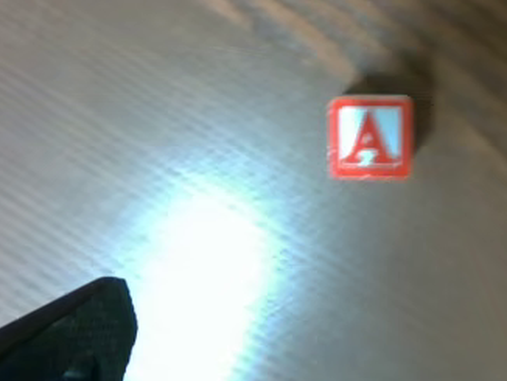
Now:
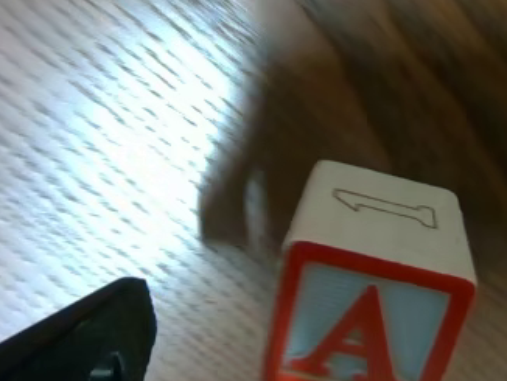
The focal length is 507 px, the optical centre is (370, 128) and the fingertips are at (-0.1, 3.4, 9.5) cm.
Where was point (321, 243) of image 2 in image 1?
[343, 99]
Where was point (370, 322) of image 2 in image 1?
[371, 130]
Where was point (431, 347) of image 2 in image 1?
[401, 135]
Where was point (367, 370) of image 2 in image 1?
[376, 155]
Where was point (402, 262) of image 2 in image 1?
[377, 96]
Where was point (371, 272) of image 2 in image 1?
[366, 105]
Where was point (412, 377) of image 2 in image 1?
[397, 153]
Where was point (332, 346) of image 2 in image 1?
[358, 147]
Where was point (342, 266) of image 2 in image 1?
[354, 105]
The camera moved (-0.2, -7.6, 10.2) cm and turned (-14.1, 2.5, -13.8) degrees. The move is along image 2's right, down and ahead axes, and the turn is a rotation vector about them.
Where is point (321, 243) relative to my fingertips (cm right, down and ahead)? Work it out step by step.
Same point in image 1: (343, 99)
Lens distortion: small
Without the rotation = (343, 99) rotated by (14.1, -2.5, 13.8) degrees = (343, -38)
Shift in y = -38 − 243 = -281 px
Pixels from centre = -38 − 128 = -166 px
Depth = (focal length × move down − pixels from centre × move ahead) / shift = (507 × (-7.6) − (-166) × 10.2) / (-281) = (-3853.2 − (-1693.2)) / (-281) = -2160 / (-281) = 7.7 cm
Right of the camera = (x − centre x) × depth / focal length = (321 − 370) × 7.7 / 507 = -0.7 cm
Down from the camera = (y − centre y) × depth / focal length = (243 − 128) × 7.7 / 507 = 1.7 cm
Offset = (right, down, depth) − fingertips = (-0.7, 1.7, 7.7) − (-0.1, 3.4, 9.5) = (-0.6, -1.7, -1.8) cm
If I closed now, would that point be between the fingertips? no
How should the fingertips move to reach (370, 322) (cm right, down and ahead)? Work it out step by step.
Same point in image 1: (371, 130)
Lens distortion: small
Without the rotation = (371, 130) rotated by (14.1, -2.5, 13.8) degrees = (363, 1)
Shift in y = 1 − 322 = -321 px
Pixels from centre = 1 − 128 = -127 px
Depth = (focal length × move down − pixels from centre × move ahead) / shift = (507 × (-7.6) − (-127) × 10.2) / (-321) = (-3853.2 − (-1295.4)) / (-321) = -2557.8 / (-321) = 8.0 cm
Right of the camera = (x − centre x) × depth / focal length = (370 − 370) × 8.0 / 507 = 0.0 cm
Down from the camera = (y − centre y) × depth / focal length = (322 − 128) × 8.0 / 507 = 3.1 cm
Offset = (right, down, depth) − fingertips = (0.0, 3.1, 8.0) − (-0.1, 3.4, 9.5) = (0.1, -0.3, -1.5) cm
If I closed now, would that point be between the fingertips? yes
